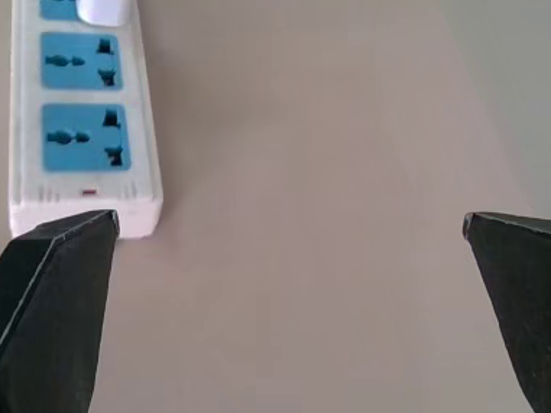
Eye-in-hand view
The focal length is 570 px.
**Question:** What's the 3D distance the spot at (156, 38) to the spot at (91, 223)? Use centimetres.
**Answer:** approx 24.3 centimetres

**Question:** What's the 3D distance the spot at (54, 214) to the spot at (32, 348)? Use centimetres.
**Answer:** approx 15.8 centimetres

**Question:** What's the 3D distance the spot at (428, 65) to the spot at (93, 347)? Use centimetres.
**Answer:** approx 34.3 centimetres

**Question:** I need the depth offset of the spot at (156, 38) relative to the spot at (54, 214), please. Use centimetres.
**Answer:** 9.7 centimetres, approximately.

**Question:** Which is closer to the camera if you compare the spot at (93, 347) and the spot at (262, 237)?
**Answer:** The nearer one is the spot at (93, 347).

